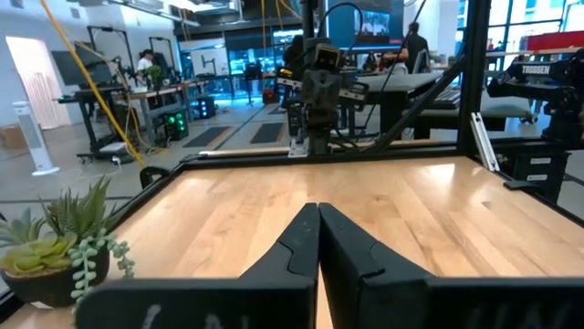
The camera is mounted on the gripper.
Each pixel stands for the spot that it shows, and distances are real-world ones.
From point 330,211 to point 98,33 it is five hundred fifty-one centimetres.
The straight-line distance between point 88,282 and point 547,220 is sixty-two centimetres.
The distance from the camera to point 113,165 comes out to three hundred sixty-six centimetres.
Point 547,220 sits forty-three centimetres from the camera.
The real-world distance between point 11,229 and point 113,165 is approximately three hundred eighty-three centimetres.
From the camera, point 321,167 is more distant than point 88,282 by thirty-nine centimetres.
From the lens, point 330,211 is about ten centimetres away.
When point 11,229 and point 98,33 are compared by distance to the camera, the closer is point 11,229.
